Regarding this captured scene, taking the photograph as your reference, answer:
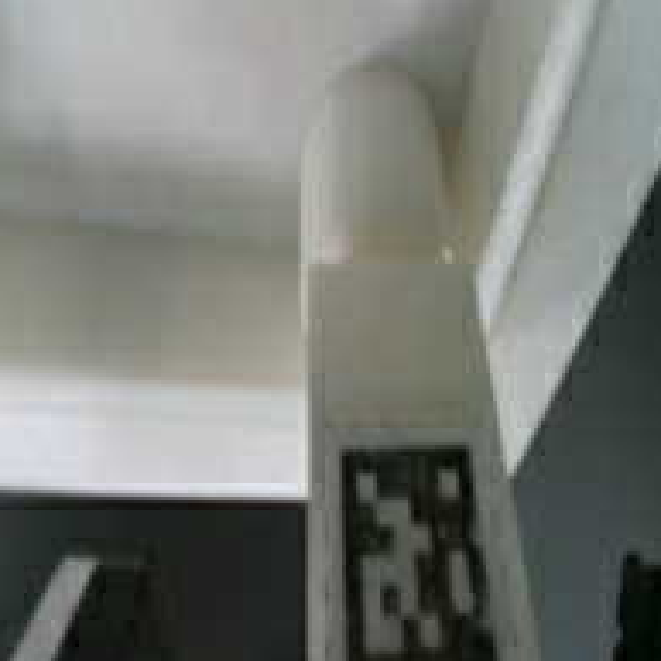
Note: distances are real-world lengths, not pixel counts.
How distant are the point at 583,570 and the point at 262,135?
20.2 cm

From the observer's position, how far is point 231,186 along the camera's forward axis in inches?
5.11

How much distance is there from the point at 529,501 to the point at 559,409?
0.04 m

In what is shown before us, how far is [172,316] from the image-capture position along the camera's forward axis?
5.06 inches

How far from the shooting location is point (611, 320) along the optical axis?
16.4 centimetres

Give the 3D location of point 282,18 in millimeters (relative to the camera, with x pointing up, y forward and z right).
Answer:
(36, 110, -10)

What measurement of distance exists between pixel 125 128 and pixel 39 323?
0.101 ft

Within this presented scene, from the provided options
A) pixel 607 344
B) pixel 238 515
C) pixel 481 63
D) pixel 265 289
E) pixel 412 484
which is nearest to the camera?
pixel 412 484

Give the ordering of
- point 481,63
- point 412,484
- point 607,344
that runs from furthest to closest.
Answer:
point 607,344 → point 481,63 → point 412,484

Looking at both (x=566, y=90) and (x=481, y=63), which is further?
(x=481, y=63)

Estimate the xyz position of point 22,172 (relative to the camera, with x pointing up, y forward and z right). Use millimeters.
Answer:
(20, 126, -70)

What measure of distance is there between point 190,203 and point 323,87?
0.122 feet

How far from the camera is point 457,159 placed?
0.12 m

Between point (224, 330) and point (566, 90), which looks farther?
point (224, 330)

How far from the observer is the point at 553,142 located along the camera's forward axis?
0.09 metres

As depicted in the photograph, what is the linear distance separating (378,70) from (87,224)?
0.240ft

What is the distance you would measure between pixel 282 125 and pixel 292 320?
0.088 feet

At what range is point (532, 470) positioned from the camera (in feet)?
0.67

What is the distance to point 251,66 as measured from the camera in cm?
11.5

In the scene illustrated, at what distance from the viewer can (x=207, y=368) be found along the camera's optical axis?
125mm

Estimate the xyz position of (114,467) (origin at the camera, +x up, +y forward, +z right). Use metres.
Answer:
(-0.019, 0.135, -0.052)

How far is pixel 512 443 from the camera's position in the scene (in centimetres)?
13.9

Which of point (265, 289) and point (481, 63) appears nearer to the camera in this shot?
point (481, 63)
